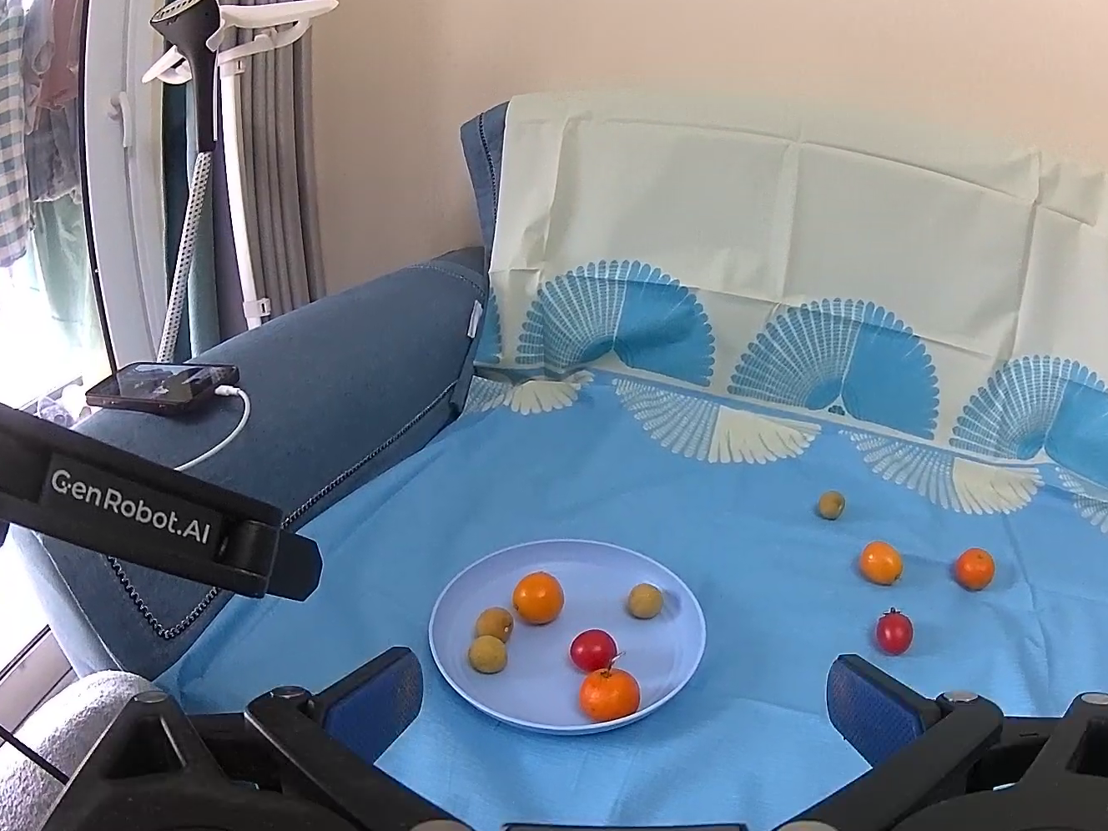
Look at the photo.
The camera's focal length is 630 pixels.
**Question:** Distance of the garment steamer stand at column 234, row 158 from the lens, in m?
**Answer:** 0.697 meters

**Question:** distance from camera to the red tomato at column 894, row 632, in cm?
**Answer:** 45.0 centimeters

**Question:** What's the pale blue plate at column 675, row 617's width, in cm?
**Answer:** 19.7 centimeters

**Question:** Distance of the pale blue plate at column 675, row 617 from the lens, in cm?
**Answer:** 46.8 centimeters

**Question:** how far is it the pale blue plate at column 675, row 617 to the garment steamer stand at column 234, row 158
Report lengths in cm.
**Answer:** 90.8 centimeters

